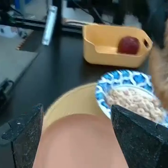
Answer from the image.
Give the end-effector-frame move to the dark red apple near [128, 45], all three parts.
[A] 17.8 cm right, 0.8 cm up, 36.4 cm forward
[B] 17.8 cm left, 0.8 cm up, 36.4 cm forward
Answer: [A]
